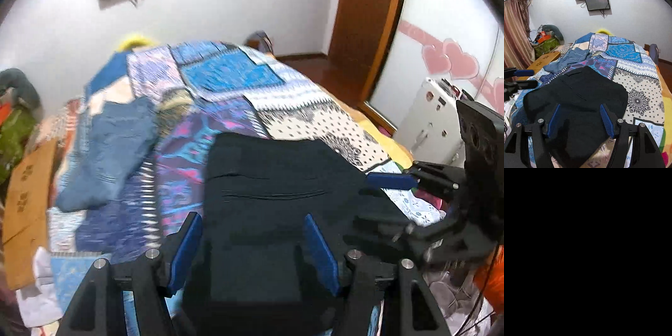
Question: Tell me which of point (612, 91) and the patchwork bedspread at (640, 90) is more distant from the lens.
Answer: the patchwork bedspread at (640, 90)

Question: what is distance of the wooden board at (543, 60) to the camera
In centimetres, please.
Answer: about 74.7 cm

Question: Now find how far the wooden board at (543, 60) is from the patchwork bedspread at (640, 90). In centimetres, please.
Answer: about 88.1 cm

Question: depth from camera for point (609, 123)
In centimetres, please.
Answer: about 7.4 cm

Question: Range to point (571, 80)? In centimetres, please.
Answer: about 22.9 cm

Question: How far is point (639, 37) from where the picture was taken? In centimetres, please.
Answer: about 109.0 cm

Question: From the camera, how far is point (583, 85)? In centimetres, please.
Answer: about 21.8 cm

